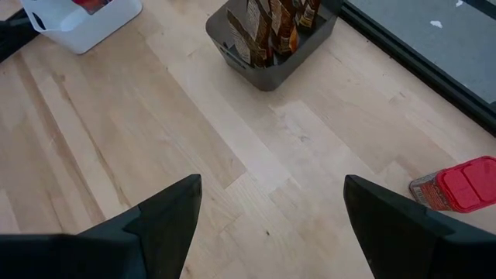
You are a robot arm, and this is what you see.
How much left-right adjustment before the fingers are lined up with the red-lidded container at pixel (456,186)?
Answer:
right 213 mm
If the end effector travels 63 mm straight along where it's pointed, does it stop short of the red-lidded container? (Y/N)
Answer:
Y
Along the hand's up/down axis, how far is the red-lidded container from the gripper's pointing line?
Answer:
down 84 mm
